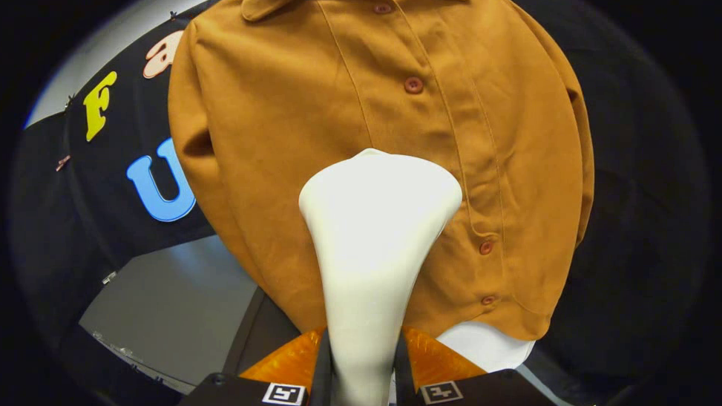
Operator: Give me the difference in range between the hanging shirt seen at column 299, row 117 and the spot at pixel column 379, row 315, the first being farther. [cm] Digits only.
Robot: 7.3
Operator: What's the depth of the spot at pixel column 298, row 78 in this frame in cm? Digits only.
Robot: 16.8
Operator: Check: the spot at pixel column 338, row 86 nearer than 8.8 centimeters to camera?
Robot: No.
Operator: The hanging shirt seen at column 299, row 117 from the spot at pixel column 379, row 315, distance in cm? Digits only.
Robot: 17.0
